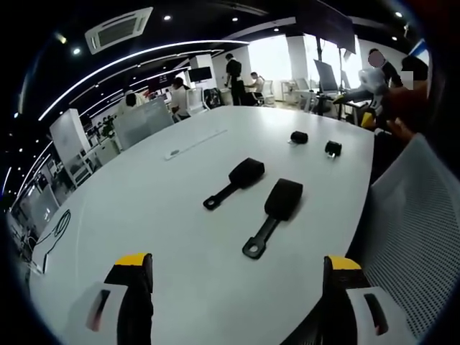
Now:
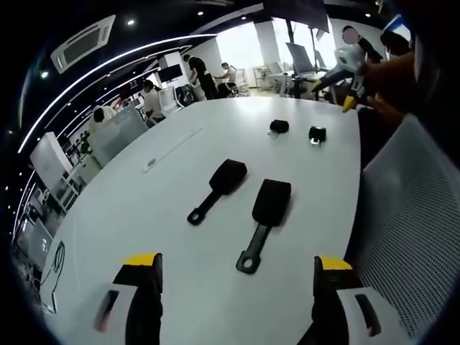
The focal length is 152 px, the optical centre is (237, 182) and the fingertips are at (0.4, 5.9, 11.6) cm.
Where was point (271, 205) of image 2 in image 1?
[282, 201]
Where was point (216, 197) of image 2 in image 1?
[233, 189]
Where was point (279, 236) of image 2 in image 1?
[287, 229]
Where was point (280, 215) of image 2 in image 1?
[290, 211]
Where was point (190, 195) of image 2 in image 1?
[208, 184]
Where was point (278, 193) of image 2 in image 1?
[290, 192]
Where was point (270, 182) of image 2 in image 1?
[284, 181]
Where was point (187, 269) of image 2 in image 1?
[195, 248]
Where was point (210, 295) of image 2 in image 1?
[213, 274]
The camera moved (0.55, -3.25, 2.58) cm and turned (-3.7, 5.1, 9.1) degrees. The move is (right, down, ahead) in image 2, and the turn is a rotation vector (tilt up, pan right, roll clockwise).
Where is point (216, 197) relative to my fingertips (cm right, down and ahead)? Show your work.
Match in image 1: (233, 189)
Lens distortion: small
Corrected for the turn = (233, 189) rotated by (3.7, -5.1, -9.1) degrees = (220, 181)
Shift in y = 181 - 197 = -16 px
Pixels from centre = 181 - 182 = -1 px
Depth = (focal length * move down - pixels from centre * move ahead) / shift = (152 * (-3.25) - (-1) * 2.58) / (-16) = (-494 - (-2.58)) / (-16) = -491.42 / (-16) = 30.7 cm
Right of the camera = (x - centre x) * depth / focal length = (216 - 237) * 30.7 / 152 = -4.2 cm
Down from the camera = (y - centre y) * depth / focal length = (197 - 182) * 30.7 / 152 = 3.0 cm
Offset = (right, down, depth) - fingertips = (-4.2, 3.0, 30.7) - (0.4, 5.9, 11.6) = (-4.6, -2.9, 19.1) cm
Is that point where the fingertips would close? no
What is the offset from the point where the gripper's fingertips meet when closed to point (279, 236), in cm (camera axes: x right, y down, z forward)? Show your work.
Match in image 1: (287, 229)
Lens distortion: small
Corrected for the turn = (287, 229) rotated by (3.7, -5.1, -9.1) degrees = (277, 210)
Shift in y = 210 - 236 = -26 px
Pixels from centre = 210 - 182 = 28 px
Depth = (focal length * move down - pixels from centre * move ahead) / shift = (152 * (-3.25) - 28 * 2.58) / (-26) = (-494 - 72.24) / (-26) = -566.24 / (-26) = 21.8 cm
Right of the camera ≈ 6.5 cm
Down from the camera ≈ 8.3 cm
Offset = (right, down, depth) - fingertips = (6.5, 8.3, 21.8) - (0.4, 5.9, 11.6) = (6.1, 2.4, 10.2) cm
Is that point where the fingertips would close? no
